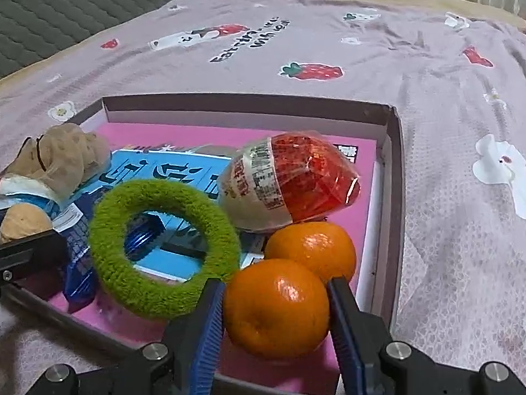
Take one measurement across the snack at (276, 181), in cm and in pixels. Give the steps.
Real size ≈ 6.8 cm
Edges: (219, 198), (349, 161)
Size in pixels = √((349 - 219)² + (198 - 161)²) = 135 px
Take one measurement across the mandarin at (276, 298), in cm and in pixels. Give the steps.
Real size ≈ 3.3 cm
Edges: (276, 259), (276, 359)
Size in pixels = 359 - 259 = 100 px
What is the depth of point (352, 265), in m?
0.140
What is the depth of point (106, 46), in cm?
57.1
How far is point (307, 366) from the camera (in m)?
0.123
